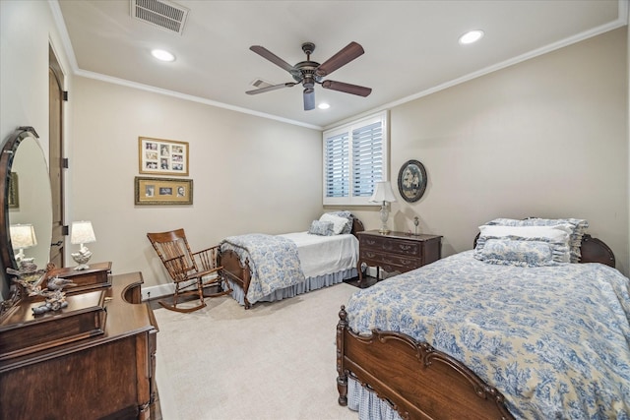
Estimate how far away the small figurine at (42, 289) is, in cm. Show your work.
Edges: (16, 283), (76, 284)
True size: about 26.7 cm
Size in the image = sqrt((76 - 16)^2 + (284 - 283)^2) = 60 px
Focal length: about 260 px
Depth = focal length * true size / size in the image = 260 * 26.7 / 60 = 115.7 cm
